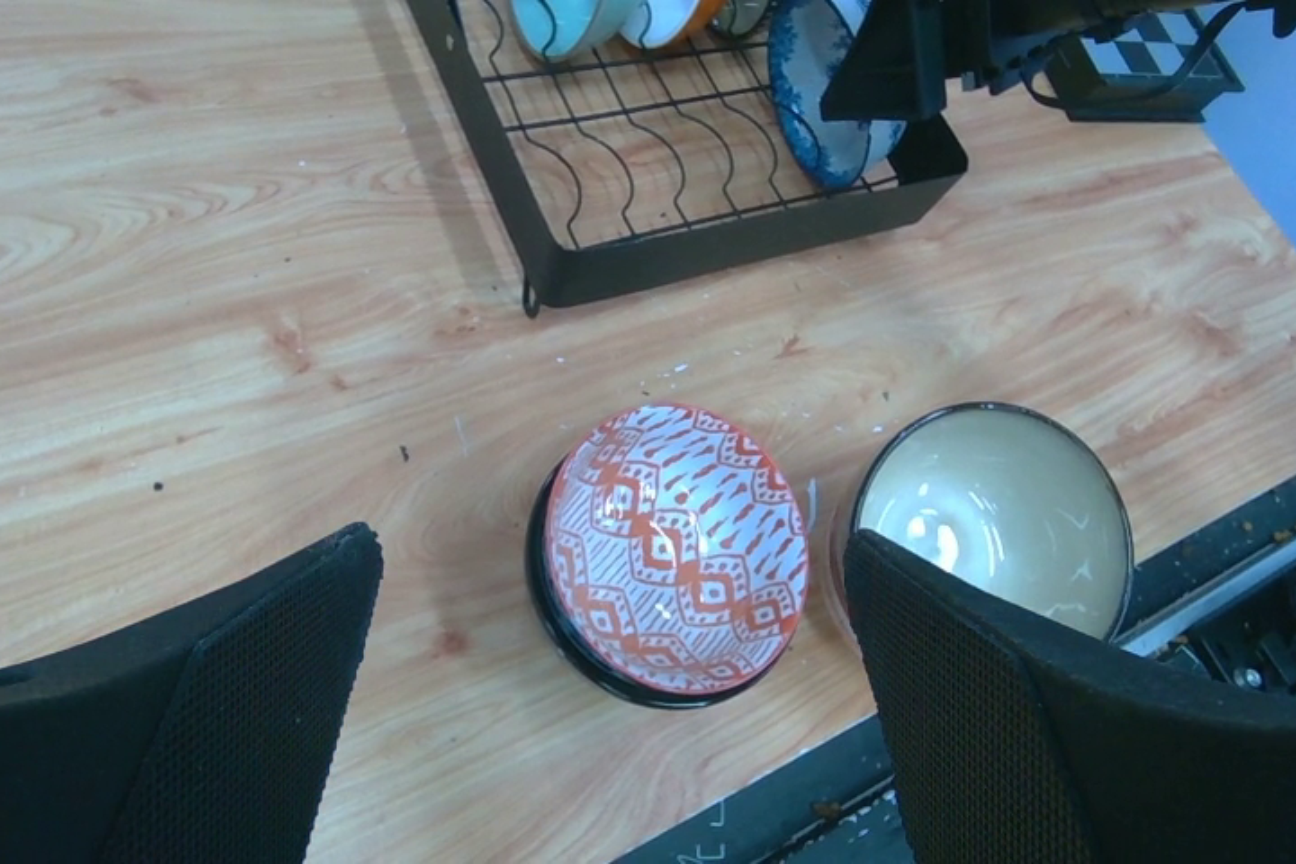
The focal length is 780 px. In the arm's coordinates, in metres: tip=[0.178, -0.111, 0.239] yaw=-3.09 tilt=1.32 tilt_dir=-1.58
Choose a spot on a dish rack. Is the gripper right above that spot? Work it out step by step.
Dish rack: at (648, 188)
Spot straight below the gripper: (490, 689)
Error right in the picture: about 0.071 m
Error up in the picture: about 0.307 m
Picture right, in the arm's axes = (cos(yaw), sin(yaw)) = (cos(-3.09), sin(-3.09)) = (-0.999, -0.052)
Picture up, in the arm's axes = (-sin(yaw), cos(yaw)) = (0.052, -0.999)
Move = error right * picture right + error up * picture up = 0.071 * (-0.999, -0.052) + 0.307 * (0.052, -0.999) = (-0.055, -0.310) m
New position = tip + move = (0.178, -0.111) + (-0.055, -0.310) = (0.123, -0.421) m
Distance to move = sqrt((-0.055)^2 + (-0.310)^2) = 0.315 m
Lined up (within 0.02 m)? 0.315 >= 0.02, so no
